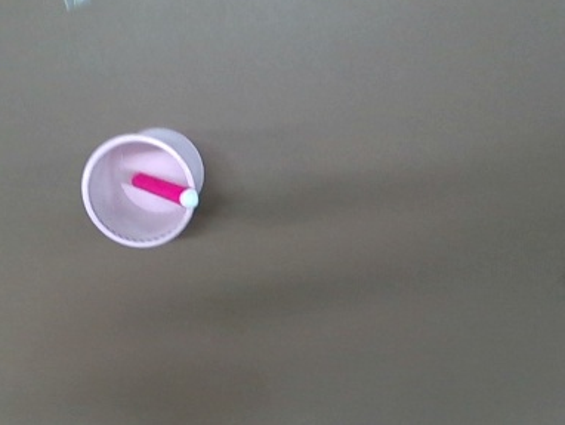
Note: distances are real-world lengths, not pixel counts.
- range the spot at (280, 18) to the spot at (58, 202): 26.5 cm.
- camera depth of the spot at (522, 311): 58.2 cm.
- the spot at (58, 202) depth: 53.8 cm.
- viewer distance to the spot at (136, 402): 59.0 cm.
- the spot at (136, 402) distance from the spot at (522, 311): 40.8 cm.
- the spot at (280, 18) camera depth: 51.1 cm.
